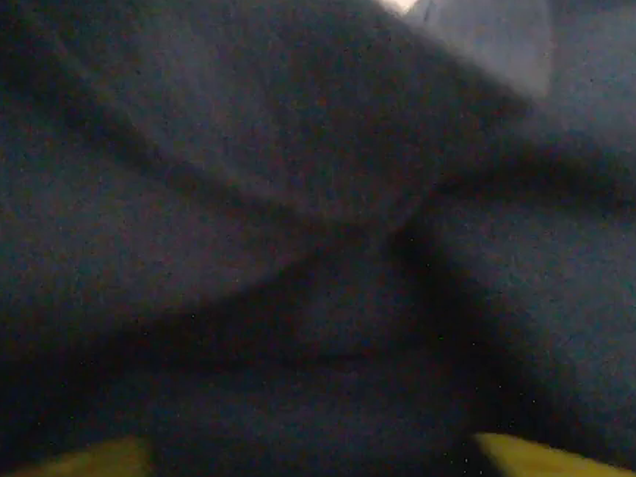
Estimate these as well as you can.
> Are the camera and the surface at (216, 326) separated by more than 23 cm?
no
> Give the range difference of the surface at (387, 344) relative to the surface at (485, 457). (Unit: cm) No need to be exact.
about 3 cm
> What's the length of the vector from the surface at (387, 344) to the surface at (485, 457), in cm? No need to be exact.
about 4 cm
> What's the depth to the surface at (404, 347), in cm? No need to be exact.
about 11 cm
> How far are the surface at (404, 347) and the surface at (216, 326) from each other, in cm? No need to be exact.
about 4 cm
